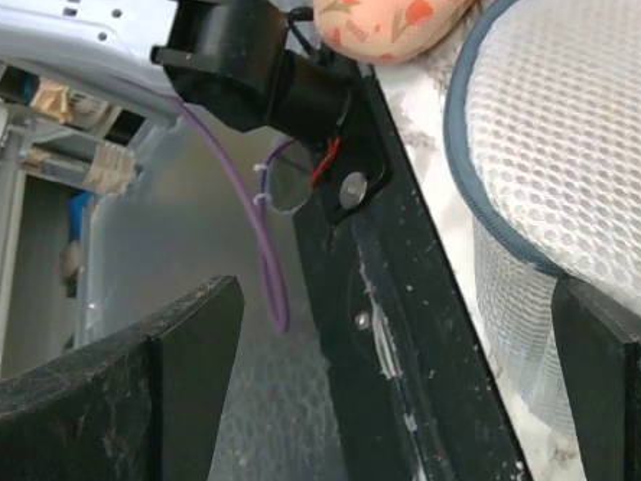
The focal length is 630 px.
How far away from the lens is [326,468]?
426 mm

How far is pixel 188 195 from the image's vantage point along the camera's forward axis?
73.2 cm

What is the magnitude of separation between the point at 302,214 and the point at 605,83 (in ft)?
1.243

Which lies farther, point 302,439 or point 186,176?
point 186,176

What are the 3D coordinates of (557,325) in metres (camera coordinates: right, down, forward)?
(0.054, 0.020, 0.137)

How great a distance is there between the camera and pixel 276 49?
44.7cm

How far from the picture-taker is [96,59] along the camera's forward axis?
455 millimetres

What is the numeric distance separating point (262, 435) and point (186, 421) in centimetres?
39.5

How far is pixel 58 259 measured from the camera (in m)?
2.625

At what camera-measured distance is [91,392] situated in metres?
0.089

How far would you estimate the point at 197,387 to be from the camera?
125mm

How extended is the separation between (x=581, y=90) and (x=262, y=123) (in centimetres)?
33.7

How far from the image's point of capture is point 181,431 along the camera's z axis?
0.387 ft

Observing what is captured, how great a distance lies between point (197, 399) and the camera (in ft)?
0.410

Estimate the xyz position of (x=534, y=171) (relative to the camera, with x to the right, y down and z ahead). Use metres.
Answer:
(0.053, -0.017, 0.149)

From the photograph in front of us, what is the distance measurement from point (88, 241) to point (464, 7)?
72.1cm

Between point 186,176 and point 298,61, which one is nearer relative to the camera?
point 298,61

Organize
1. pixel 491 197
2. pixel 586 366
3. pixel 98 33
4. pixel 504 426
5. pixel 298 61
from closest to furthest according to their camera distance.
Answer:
pixel 586 366 < pixel 491 197 < pixel 504 426 < pixel 98 33 < pixel 298 61

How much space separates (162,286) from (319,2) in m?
0.367

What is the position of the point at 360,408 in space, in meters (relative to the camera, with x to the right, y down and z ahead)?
(0.027, 0.109, 0.414)

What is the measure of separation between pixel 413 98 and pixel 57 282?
7.741ft

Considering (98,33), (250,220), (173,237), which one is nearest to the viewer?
(98,33)

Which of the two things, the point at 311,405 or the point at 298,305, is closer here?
the point at 311,405
